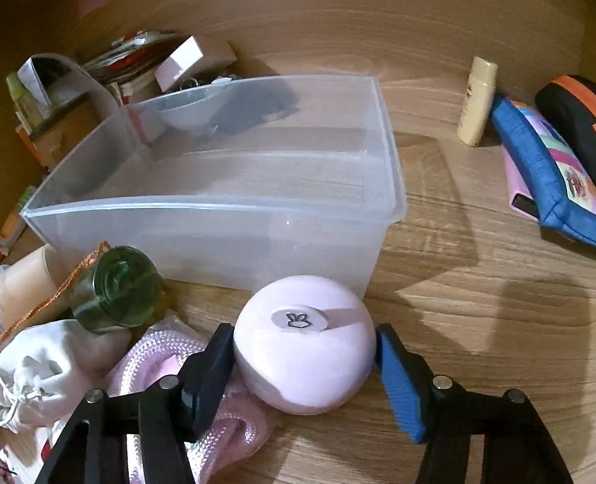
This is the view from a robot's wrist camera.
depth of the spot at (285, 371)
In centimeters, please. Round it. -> 9 centimeters
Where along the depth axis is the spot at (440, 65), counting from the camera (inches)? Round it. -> 9 inches
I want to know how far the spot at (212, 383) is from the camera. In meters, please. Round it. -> 0.08 meters
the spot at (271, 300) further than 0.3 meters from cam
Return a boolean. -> false
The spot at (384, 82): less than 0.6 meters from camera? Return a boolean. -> true
